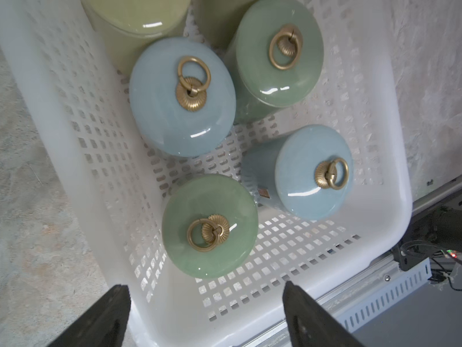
Operator: How long is a straight line from the fingertips to the green canister at (x=210, y=213)?
Robot: 5.7 cm
Operator: Is the pale blue tea canister at (x=297, y=169) on the left or right of the gripper as seen in the photo?
Robot: right
Operator: How far away is the basket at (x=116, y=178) from the hand's fingertips?
Robot: 10.7 cm
Operator: What's the camera depth reading for the pale blue tea canister at (x=297, y=169)?
Robot: 16.8 cm
